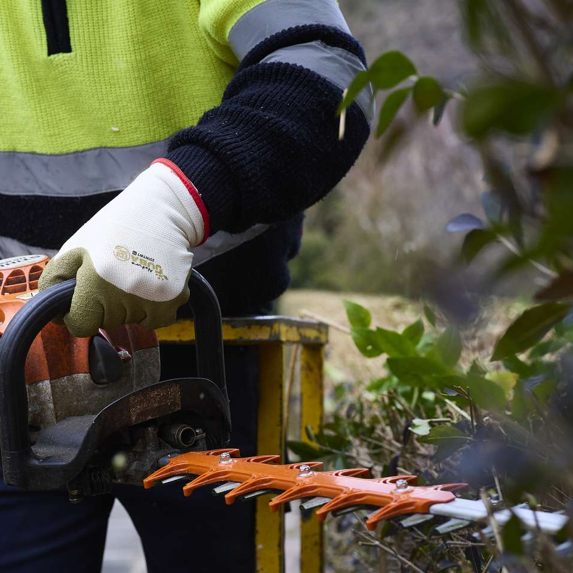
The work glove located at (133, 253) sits 1.133 m from the camera.
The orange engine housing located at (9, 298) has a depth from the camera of 1.178 m.
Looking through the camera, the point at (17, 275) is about 1.204 m away.
